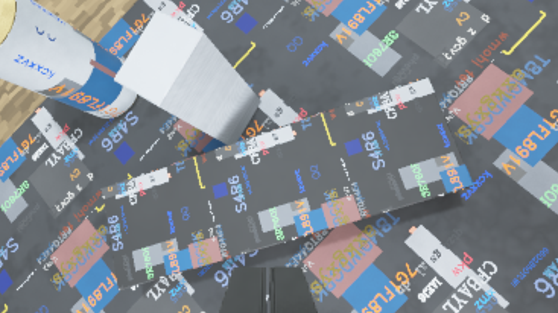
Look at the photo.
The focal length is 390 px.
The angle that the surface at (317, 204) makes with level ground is 0°.
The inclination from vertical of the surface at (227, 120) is 0°.
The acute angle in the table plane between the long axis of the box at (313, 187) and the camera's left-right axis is 16°.
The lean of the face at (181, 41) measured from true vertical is 90°.
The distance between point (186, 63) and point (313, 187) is 10.8 centimetres.
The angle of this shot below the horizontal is 75°.
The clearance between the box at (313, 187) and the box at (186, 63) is 0.9 centimetres.
